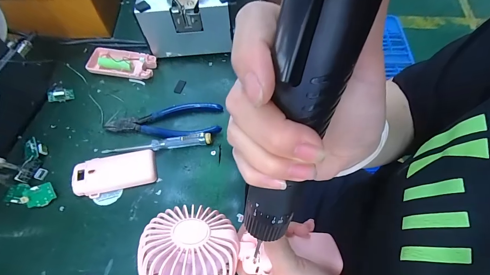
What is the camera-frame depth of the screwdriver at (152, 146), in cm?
33.8
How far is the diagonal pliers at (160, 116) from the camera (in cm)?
35.5
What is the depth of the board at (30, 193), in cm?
30.8
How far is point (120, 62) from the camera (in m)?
0.391
